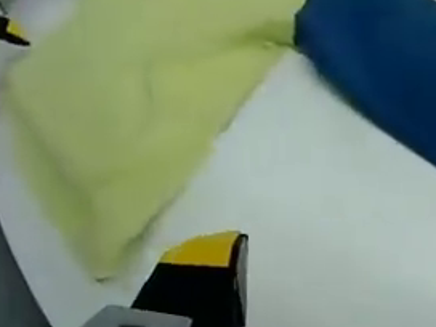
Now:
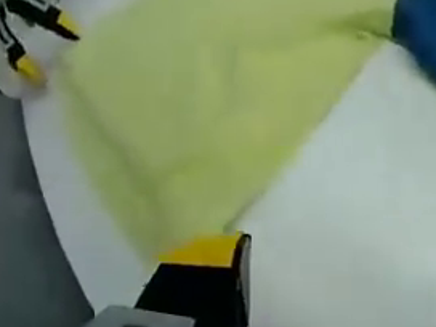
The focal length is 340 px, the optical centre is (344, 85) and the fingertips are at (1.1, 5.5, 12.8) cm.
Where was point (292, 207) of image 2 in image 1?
[200, 215]
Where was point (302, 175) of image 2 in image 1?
[205, 184]
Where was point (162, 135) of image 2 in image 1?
[94, 150]
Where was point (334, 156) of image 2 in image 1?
[236, 163]
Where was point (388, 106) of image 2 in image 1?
[288, 114]
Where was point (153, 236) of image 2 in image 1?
[92, 247]
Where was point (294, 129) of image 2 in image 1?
[202, 139]
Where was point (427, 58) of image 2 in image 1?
[326, 65]
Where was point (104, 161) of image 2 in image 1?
[46, 176]
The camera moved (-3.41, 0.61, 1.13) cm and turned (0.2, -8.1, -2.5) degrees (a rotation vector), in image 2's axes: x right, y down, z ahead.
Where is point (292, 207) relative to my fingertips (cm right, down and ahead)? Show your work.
Same point in image 1: (200, 215)
Lens distortion: too large to triangulate
Depth ≈ 17.8 cm
Right of the camera ≈ -2.9 cm
Down from the camera ≈ 6.8 cm
Offset = (right, down, depth) - fingertips = (-2.9, 6.8, 17.8) - (1.1, 5.5, 12.8) = (-4.0, 1.3, 5.0) cm
Between the fingers? no
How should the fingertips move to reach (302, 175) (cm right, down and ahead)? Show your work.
Same point in image 1: (205, 184)
Lens distortion: too large to triangulate
Depth ≈ 19.0 cm
Right of the camera ≈ -2.4 cm
Down from the camera ≈ 5.2 cm
Offset = (right, down, depth) - fingertips = (-2.4, 5.2, 19.0) - (1.1, 5.5, 12.8) = (-3.5, -0.3, 6.2) cm
Between the fingers? no
